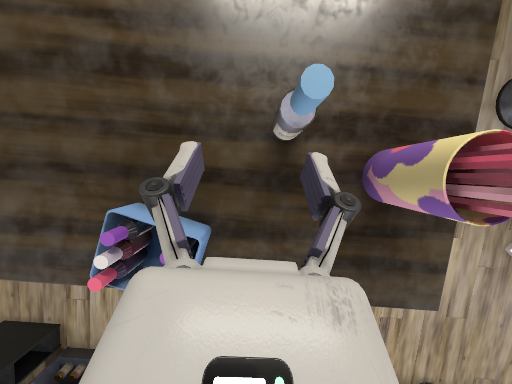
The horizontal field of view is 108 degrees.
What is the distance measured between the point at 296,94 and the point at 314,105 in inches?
0.83

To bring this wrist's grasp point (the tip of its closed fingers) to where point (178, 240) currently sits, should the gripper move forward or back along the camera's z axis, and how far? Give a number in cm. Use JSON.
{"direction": "back", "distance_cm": 6.0}

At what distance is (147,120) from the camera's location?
331 mm

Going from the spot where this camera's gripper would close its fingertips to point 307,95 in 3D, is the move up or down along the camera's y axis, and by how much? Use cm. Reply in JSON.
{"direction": "up", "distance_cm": 6.9}

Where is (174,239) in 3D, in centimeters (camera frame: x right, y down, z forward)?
(-3.3, 2.0, 7.6)

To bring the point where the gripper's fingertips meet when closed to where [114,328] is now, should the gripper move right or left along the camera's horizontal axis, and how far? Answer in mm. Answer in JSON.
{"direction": "left", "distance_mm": 32}

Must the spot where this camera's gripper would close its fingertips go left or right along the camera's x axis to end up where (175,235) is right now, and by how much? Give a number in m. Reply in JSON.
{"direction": "left", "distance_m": 0.032}

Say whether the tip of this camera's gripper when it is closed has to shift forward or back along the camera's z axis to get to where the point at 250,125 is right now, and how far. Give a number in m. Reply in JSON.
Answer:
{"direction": "forward", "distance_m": 0.199}

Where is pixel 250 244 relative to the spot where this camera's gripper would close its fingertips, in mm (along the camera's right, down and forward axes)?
(-9, 120, 223)

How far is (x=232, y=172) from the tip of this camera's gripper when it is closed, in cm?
21.2

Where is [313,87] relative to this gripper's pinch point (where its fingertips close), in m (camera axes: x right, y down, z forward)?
(0.053, -0.076, 0.032)

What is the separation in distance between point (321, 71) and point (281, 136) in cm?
13.9

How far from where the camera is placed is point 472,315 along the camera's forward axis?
1739 mm

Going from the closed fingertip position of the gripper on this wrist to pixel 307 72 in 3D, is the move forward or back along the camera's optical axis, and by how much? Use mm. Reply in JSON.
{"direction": "forward", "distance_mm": 30}

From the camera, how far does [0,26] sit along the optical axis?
0.311 meters

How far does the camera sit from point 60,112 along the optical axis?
1.072 feet

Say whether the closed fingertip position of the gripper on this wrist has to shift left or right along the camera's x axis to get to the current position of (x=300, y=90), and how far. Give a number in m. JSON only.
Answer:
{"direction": "right", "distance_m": 0.043}

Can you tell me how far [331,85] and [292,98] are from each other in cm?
4.5

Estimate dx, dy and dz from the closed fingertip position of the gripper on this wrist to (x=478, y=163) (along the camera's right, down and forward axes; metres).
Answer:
(0.223, -0.010, 0.049)

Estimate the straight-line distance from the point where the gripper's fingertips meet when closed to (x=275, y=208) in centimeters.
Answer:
22.5
